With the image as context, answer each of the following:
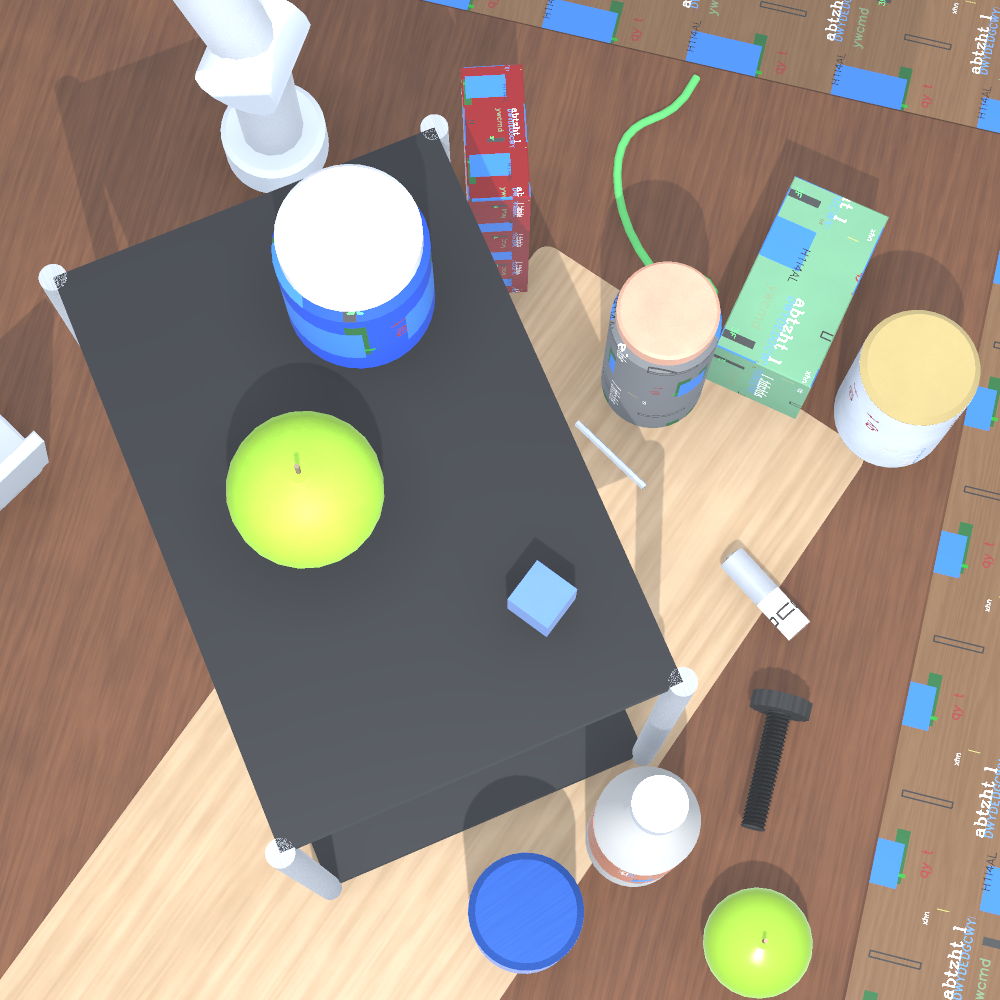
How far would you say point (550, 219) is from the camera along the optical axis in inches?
55.48

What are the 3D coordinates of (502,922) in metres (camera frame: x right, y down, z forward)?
(0.001, 0.239, 1.178)

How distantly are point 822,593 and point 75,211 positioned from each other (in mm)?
563

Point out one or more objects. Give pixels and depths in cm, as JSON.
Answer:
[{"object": "battery", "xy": [765, 593], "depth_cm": 132.9}, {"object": "bottle", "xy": [642, 826], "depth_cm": 108.4}]

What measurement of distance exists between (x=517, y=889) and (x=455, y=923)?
0.129 meters

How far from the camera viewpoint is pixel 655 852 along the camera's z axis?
114.5 centimetres

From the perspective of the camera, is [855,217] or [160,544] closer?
[160,544]

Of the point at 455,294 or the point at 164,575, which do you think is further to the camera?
the point at 164,575

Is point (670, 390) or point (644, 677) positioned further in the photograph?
point (670, 390)

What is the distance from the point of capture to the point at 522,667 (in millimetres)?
1029

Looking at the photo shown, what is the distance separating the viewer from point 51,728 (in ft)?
4.355

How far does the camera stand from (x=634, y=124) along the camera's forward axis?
142.0 cm

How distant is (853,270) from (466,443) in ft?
1.241

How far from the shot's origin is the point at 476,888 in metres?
1.185

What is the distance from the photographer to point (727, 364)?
4.379 ft

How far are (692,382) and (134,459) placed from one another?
387 mm

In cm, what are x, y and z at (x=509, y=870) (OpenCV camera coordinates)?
(0.5, 21.1, 118.5)

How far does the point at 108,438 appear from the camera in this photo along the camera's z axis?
4.504 ft
